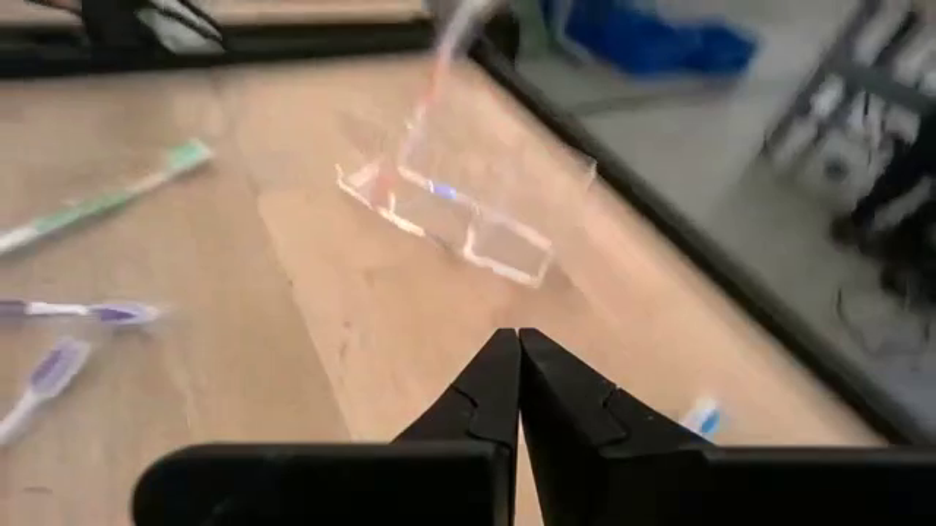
Is the tool tip left of the toothbrush at x=190, y=155? True or false?
false
What's the distance to the toothbrush at x=190, y=155 from the camera position? Round it.
15 in
